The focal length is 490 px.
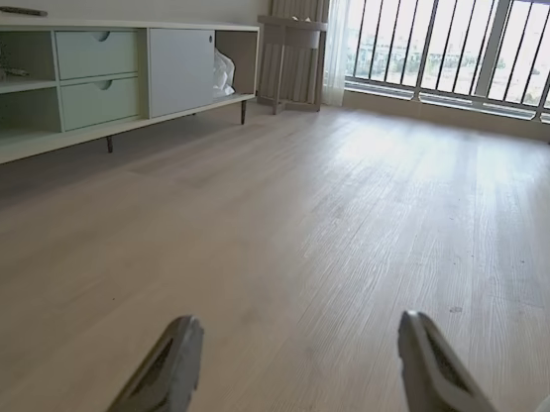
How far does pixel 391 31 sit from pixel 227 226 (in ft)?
8.996

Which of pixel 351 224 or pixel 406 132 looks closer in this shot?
pixel 351 224

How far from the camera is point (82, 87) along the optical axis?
1604 millimetres

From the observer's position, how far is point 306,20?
349.4 cm

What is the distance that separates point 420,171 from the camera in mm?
2263

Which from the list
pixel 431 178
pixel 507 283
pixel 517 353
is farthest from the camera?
pixel 431 178

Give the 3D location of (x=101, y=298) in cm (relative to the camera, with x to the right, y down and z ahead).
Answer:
(-37.3, 20.3, 106.3)

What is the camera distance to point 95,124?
1689 millimetres

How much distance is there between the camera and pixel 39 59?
1.489 m

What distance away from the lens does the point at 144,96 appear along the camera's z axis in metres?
1.878

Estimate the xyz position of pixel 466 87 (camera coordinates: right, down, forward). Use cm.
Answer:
(139.1, -85.2, 360.2)

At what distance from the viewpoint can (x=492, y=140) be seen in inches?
120.02

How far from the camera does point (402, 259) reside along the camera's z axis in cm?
135.7

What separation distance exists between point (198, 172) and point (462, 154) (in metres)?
1.481

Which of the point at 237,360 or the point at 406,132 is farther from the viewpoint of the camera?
the point at 406,132

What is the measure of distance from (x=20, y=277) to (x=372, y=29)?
10.575 feet

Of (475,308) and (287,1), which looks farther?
(287,1)

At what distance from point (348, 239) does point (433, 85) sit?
260.4 centimetres

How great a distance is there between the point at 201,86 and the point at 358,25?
191.0cm

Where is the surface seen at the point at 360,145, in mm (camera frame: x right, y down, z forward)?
(450, -312, 2608)

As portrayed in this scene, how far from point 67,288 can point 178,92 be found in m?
1.174

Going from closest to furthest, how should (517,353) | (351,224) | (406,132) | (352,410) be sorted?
(352,410) < (517,353) < (351,224) < (406,132)

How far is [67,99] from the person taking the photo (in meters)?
1.557
